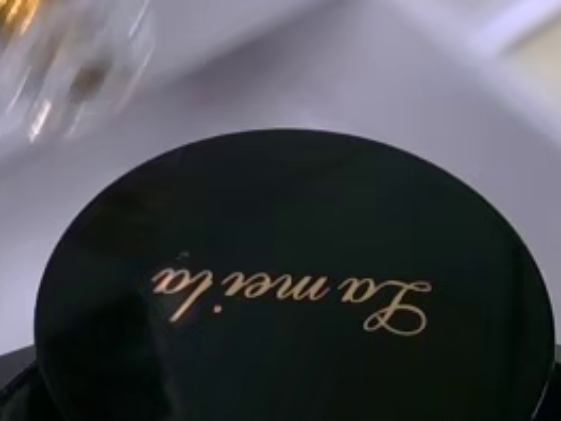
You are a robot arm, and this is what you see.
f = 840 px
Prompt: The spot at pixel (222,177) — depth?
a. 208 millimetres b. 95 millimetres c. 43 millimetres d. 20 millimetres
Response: b.

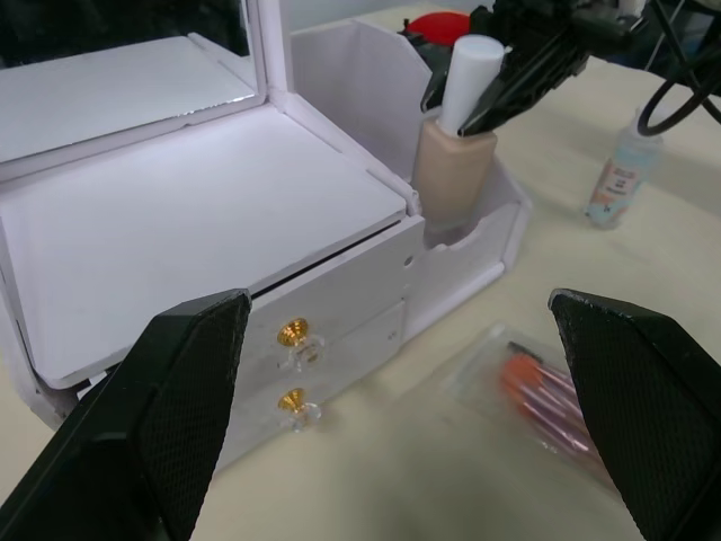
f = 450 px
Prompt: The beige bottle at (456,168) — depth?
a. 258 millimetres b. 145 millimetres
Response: a.

